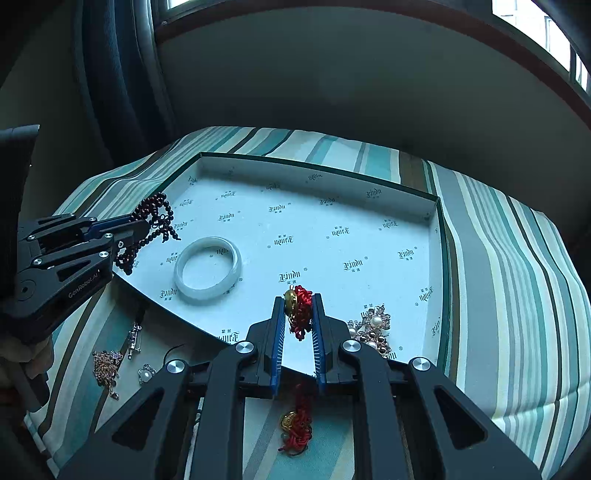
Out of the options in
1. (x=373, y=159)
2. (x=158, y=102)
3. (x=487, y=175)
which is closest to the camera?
(x=373, y=159)

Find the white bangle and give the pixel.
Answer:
[208,268]

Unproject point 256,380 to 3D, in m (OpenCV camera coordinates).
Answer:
(-0.014, 0.044, 0.064)

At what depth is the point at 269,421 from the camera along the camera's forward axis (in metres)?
0.126

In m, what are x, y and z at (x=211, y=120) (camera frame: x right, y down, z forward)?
(-0.332, -0.481, 0.712)

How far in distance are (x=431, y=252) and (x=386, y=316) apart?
0.102m

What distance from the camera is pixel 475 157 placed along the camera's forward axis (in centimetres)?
49.2

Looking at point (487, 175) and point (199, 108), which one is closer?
point (487, 175)

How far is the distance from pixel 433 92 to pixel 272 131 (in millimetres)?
449

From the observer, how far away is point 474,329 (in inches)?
6.20

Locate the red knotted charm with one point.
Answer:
(300, 308)

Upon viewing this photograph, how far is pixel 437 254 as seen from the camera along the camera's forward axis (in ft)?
0.629

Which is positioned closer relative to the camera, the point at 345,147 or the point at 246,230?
the point at 246,230

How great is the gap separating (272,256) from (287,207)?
7.1cm

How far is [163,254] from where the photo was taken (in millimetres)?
220

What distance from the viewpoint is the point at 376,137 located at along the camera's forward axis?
1.937ft

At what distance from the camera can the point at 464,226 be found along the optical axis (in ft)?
0.845

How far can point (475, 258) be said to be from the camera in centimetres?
21.0

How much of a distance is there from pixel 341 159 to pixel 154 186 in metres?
0.306
